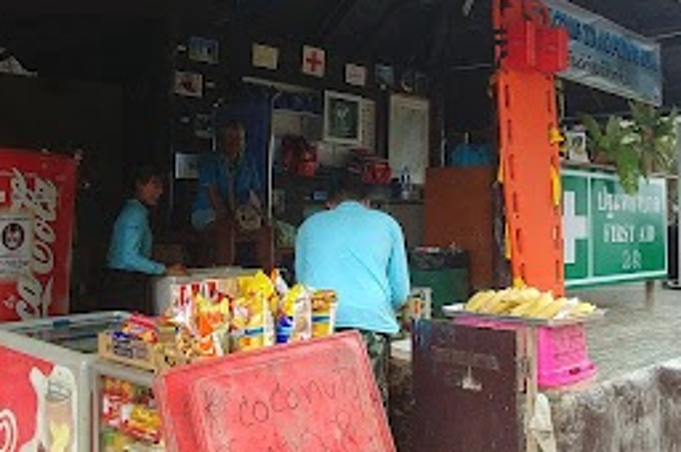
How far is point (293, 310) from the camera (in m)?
3.219
